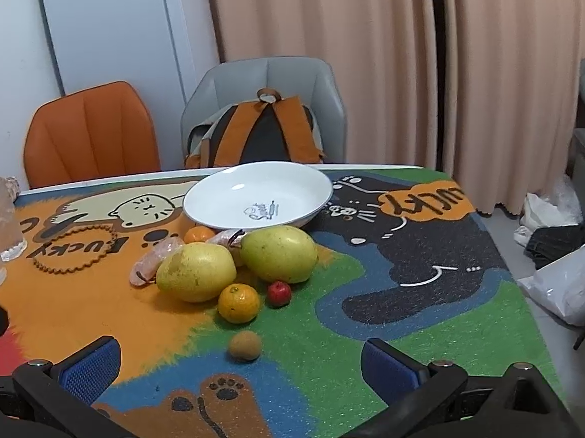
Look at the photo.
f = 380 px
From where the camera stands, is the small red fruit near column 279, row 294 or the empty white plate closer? Should be the small red fruit.
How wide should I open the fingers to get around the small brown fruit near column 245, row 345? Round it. About 0.03 meters, judging by the image.
